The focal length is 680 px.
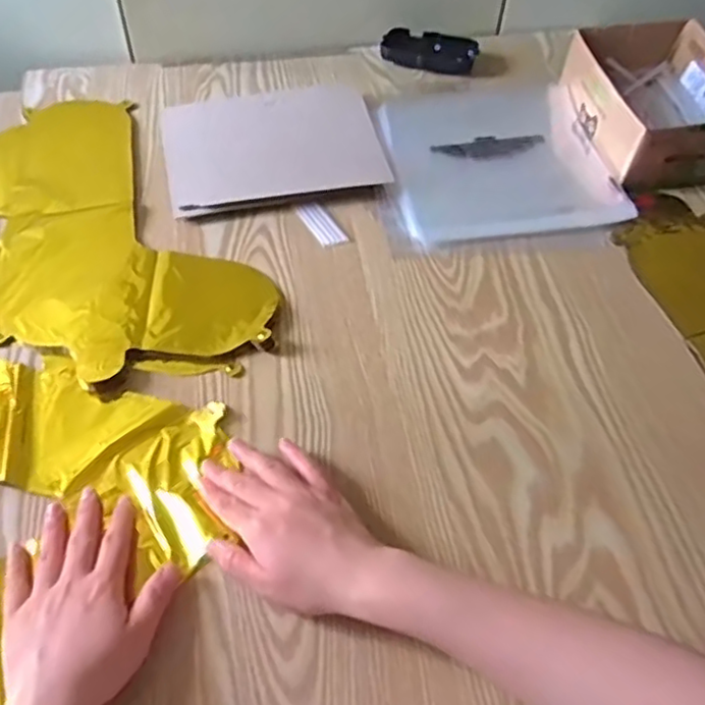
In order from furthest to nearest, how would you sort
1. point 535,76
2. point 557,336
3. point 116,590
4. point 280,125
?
point 535,76, point 280,125, point 557,336, point 116,590

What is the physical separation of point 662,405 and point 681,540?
114 millimetres

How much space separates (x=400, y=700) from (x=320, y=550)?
0.326ft

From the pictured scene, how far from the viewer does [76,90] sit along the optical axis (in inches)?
31.41

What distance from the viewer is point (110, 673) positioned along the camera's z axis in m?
0.38

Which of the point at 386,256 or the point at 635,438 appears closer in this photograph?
the point at 635,438

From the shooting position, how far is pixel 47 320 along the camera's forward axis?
571mm

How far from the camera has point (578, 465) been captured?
52.2cm

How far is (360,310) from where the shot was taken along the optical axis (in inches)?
23.74

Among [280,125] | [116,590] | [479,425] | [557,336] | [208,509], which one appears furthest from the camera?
[280,125]

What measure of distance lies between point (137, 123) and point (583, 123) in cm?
49.2

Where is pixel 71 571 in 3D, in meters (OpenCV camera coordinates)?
(-0.184, 0.144, 0.423)

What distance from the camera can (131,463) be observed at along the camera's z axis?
1.630 ft

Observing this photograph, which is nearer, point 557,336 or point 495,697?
point 495,697

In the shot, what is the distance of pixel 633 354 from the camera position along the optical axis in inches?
23.39

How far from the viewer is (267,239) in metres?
0.65

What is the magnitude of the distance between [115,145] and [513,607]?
60.7cm

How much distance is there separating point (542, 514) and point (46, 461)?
0.37 m

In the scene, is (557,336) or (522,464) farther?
(557,336)

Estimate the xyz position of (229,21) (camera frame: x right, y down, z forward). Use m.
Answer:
(-0.151, -0.401, 0.810)

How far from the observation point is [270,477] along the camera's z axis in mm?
466

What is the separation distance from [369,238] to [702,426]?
316mm

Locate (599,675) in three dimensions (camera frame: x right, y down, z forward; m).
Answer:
(0.127, 0.170, 0.375)
